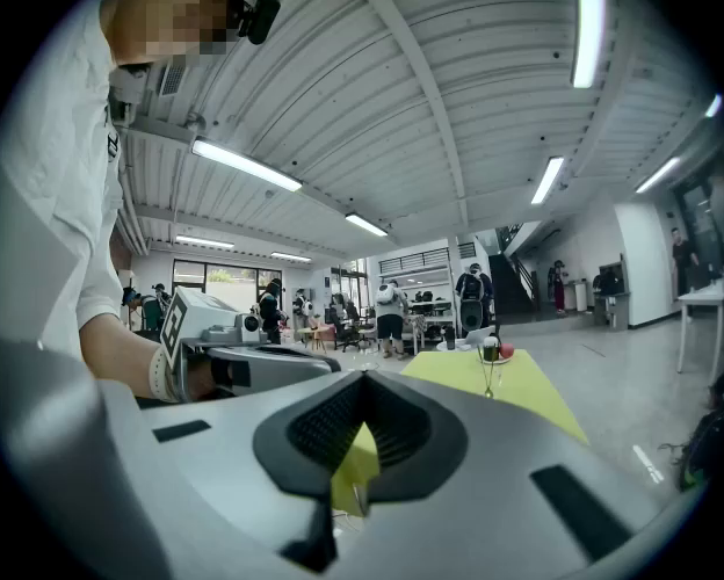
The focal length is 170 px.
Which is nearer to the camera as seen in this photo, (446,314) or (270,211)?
(270,211)

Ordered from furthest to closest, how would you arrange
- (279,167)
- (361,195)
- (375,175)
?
(361,195) > (375,175) > (279,167)

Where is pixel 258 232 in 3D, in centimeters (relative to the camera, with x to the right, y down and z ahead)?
(-217.3, -118.9, 325.1)

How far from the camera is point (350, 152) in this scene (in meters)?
1.621

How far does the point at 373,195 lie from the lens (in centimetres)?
247.5

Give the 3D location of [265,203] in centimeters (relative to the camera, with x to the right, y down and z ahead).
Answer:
(-153.2, -135.5, 238.7)

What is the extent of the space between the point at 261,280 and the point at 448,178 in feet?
15.882

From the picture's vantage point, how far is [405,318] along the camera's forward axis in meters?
3.264

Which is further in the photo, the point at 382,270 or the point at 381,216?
the point at 382,270

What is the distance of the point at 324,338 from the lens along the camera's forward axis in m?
3.739

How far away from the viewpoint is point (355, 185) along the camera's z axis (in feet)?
7.253

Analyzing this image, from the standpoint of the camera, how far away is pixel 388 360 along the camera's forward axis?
9.926ft

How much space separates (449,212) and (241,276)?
16.775 feet

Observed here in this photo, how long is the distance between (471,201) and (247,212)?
3.868 meters

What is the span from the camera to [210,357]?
0.115 meters

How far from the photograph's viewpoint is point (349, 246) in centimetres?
459.0

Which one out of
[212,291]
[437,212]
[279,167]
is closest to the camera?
[279,167]

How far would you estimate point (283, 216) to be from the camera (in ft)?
9.347

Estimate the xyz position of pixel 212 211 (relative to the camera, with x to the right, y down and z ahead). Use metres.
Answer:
(-2.530, -1.308, 2.285)

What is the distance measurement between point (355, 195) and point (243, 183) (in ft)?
5.276

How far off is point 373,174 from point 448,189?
3.982 ft

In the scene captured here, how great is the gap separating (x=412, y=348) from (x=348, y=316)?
68.63 inches

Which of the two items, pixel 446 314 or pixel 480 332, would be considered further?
pixel 446 314
